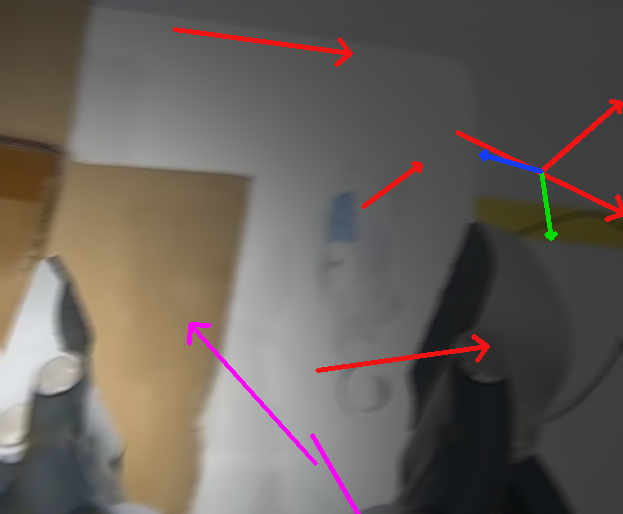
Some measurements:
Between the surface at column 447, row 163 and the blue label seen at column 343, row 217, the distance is 0.145m.
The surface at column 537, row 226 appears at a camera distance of 1.142m.
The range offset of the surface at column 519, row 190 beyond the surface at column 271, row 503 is 0.731m.
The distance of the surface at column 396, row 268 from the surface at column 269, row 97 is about 0.213m.
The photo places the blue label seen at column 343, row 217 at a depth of 0.419m.
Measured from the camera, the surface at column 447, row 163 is 0.483m away.
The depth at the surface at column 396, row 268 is 0.443m.
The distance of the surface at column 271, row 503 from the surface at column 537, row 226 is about 0.976m.
